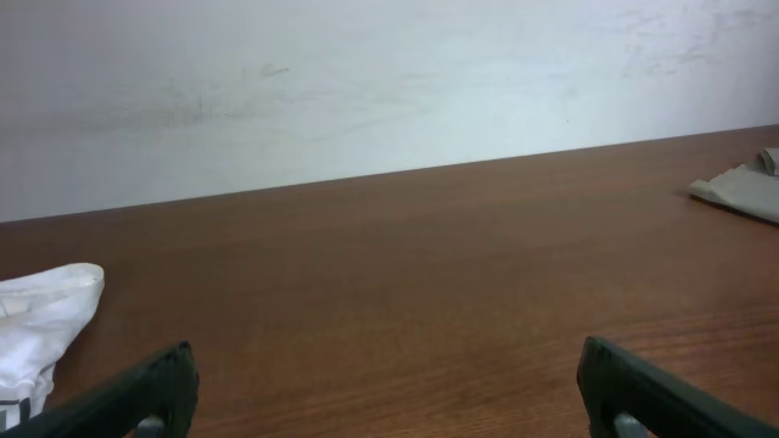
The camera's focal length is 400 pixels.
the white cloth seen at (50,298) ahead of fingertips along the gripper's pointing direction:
20.6 centimetres
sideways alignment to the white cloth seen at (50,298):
29.8 centimetres left
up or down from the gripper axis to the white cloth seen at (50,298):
down
